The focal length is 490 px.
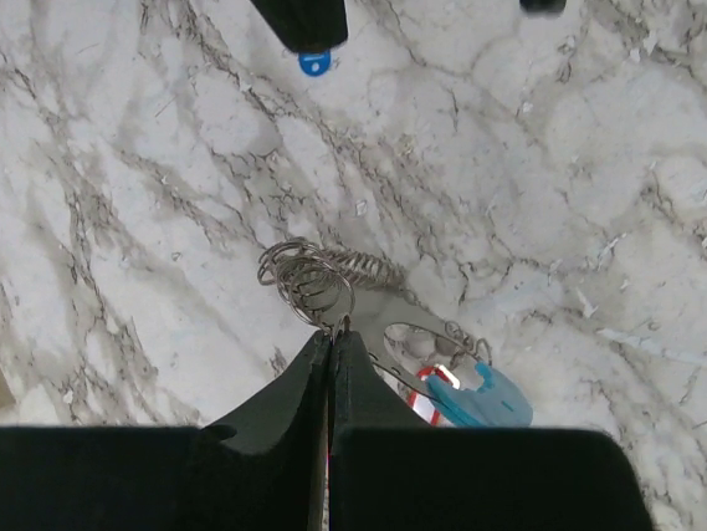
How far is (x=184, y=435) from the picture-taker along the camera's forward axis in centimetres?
3.3

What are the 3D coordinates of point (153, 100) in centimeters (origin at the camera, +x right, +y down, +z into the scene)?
(-15.0, -12.4, 36.9)

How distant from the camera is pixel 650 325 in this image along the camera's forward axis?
0.294 m

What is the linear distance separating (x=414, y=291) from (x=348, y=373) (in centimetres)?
22.4

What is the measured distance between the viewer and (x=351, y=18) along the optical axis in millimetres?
334

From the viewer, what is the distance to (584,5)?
30.0 cm

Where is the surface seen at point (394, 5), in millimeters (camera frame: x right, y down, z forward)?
(27, -172, 328)

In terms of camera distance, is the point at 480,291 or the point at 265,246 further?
the point at 265,246

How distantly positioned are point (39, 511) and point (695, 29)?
1.225ft

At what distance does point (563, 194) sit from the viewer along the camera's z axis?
30.5cm

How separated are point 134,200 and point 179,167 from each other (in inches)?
1.79

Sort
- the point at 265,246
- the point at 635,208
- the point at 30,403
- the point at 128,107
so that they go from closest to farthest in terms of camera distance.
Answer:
1. the point at 635,208
2. the point at 265,246
3. the point at 128,107
4. the point at 30,403

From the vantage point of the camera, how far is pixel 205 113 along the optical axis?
1.179 ft

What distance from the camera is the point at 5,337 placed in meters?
0.404

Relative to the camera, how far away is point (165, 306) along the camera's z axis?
36.9 centimetres

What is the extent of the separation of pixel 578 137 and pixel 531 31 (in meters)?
0.073

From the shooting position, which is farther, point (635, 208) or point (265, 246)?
point (265, 246)
